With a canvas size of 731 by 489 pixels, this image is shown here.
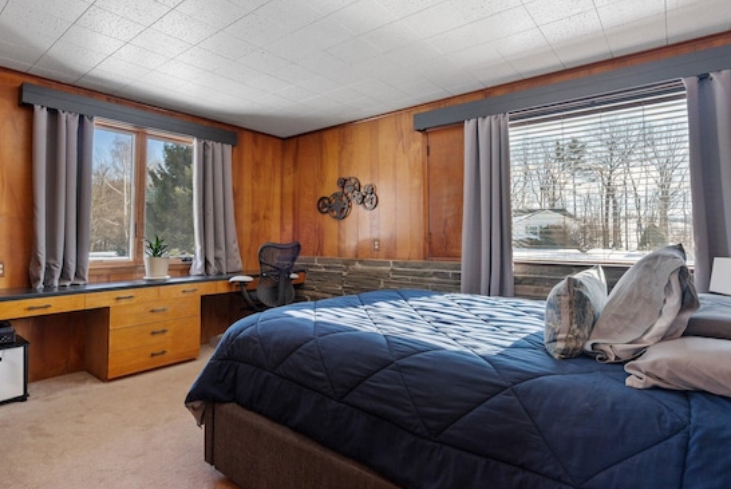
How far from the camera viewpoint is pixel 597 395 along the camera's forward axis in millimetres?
1084

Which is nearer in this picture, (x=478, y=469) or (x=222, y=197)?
(x=478, y=469)

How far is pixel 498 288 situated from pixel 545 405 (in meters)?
2.35

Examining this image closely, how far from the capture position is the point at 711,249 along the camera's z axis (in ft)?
8.63

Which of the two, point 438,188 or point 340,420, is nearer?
point 340,420

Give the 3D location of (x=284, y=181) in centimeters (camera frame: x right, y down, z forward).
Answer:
(-104, -81, 523)

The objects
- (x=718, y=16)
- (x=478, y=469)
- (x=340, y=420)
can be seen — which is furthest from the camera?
(x=718, y=16)

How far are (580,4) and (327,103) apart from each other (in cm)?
230

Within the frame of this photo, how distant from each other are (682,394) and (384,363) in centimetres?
82

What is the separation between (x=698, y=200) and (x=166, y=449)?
3.49m

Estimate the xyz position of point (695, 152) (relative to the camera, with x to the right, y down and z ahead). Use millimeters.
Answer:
(2099, -591, 2672)

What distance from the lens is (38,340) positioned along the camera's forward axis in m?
3.29

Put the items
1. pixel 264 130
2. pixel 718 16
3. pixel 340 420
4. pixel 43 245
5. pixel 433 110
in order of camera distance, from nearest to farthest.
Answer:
pixel 340 420, pixel 718 16, pixel 43 245, pixel 433 110, pixel 264 130

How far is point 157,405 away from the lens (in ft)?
9.23

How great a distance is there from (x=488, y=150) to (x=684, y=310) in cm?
238

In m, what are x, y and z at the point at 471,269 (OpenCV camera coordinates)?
(0.91, 0.21, 3.56)

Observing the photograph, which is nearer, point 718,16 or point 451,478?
point 451,478

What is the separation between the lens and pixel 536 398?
1.14m

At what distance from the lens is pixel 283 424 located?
1.66 metres

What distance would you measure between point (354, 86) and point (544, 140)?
5.43 feet

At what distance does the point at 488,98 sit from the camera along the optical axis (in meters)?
3.52

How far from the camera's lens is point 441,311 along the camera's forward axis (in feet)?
7.23

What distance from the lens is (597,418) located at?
3.40 ft
